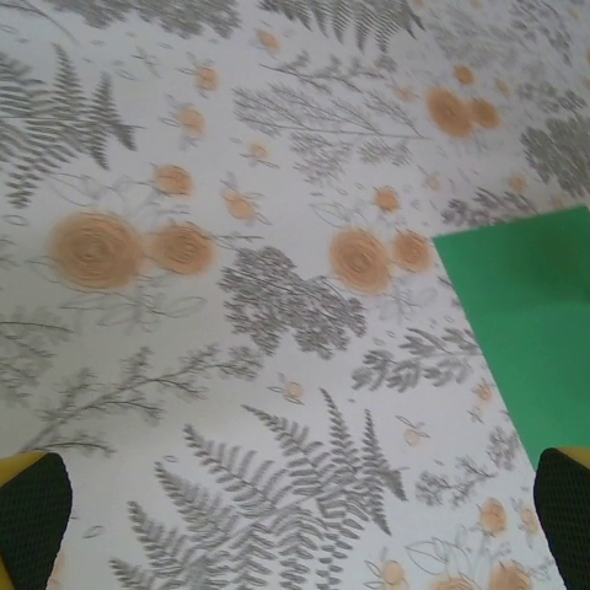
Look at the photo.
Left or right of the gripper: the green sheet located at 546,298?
For the green sheet located at 546,298, it's right.
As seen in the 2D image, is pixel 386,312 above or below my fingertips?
In the 2D image, pixel 386,312 is above the fingertips.
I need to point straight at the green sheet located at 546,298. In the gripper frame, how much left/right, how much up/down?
Shift 0.184m right and 0.082m down.
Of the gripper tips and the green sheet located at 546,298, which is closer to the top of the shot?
The green sheet located at 546,298 is closer to the top edge than the gripper tips.
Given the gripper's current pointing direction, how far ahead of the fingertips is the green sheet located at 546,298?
Around 0.245m forward.
